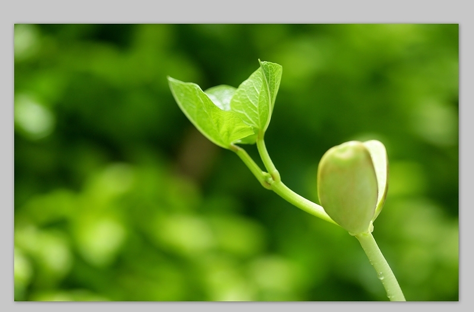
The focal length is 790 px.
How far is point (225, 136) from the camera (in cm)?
16.4
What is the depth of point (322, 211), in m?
0.145
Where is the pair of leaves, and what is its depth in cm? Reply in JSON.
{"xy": [230, 105], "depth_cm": 16.7}
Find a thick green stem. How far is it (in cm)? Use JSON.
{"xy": [277, 181], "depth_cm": 15.1}
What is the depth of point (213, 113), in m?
0.162
